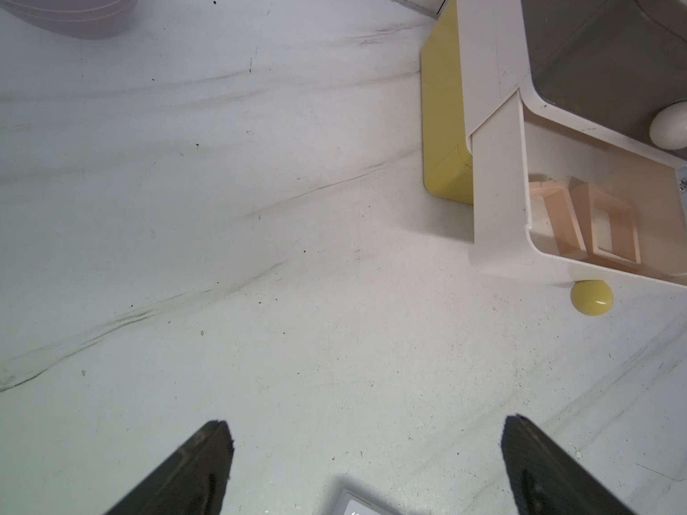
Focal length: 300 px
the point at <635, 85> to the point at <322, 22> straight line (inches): 11.6
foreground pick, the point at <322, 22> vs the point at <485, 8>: point at <485, 8>
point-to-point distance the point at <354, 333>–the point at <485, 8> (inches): 11.7
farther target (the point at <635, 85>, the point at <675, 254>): point at <675, 254>
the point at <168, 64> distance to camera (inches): 10.6
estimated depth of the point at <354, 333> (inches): 10.6
